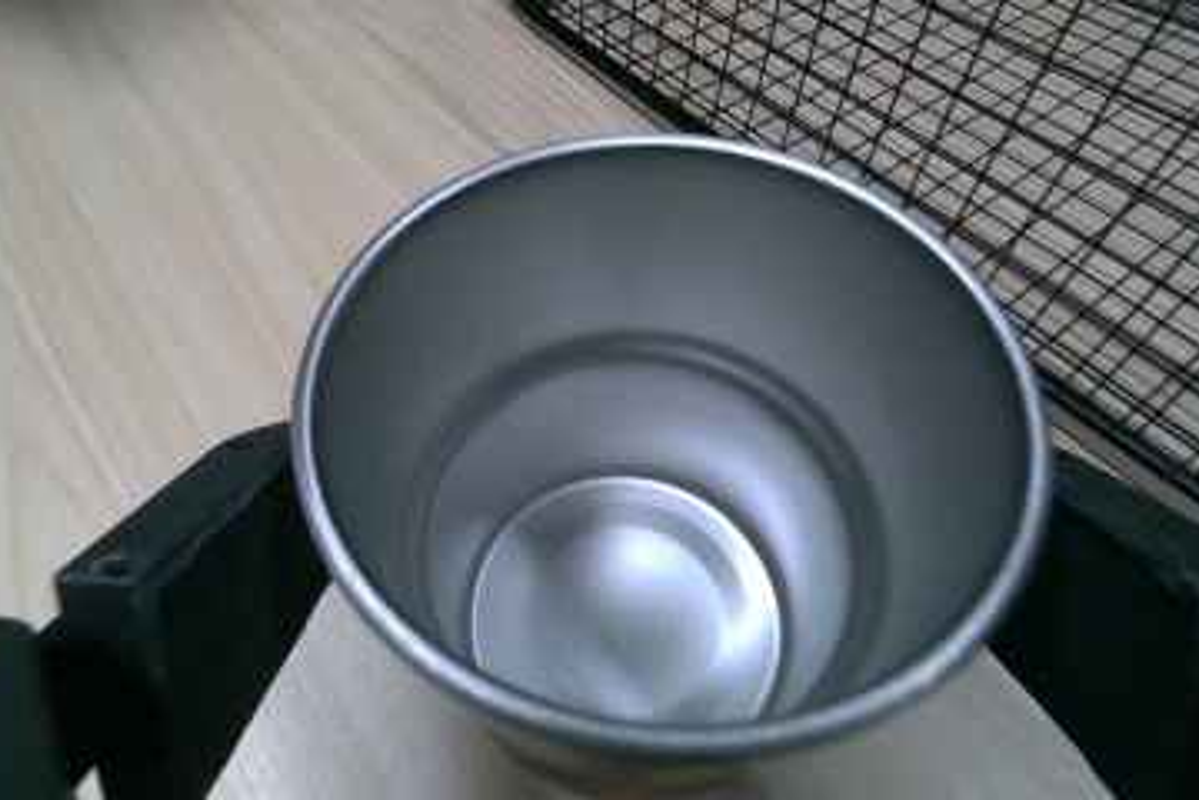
width check, the shiny metal cup vs 0.04 m: is it wider
(yes/no)
Answer:
yes
